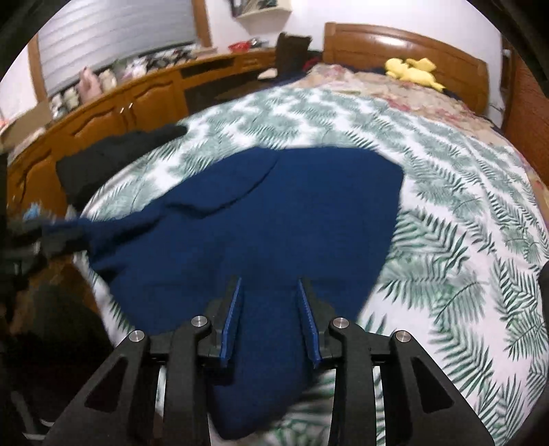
distance from camera to the surface at (271, 242)? Reply in plain English.

Maybe 16.7 cm.

distance from camera to the surface at (327, 270)? Reply in plain English.

Maybe 14.6 cm.

distance from camera to the wooden desk at pixel (113, 103)? Reply in plain English.

Maybe 70.9 cm.

distance from camera to the surface at (181, 60)? Reply in plain English.

Maybe 106.4 cm.

distance from camera to the surface at (353, 178)? Reply in plain English.

Maybe 21.6 cm.

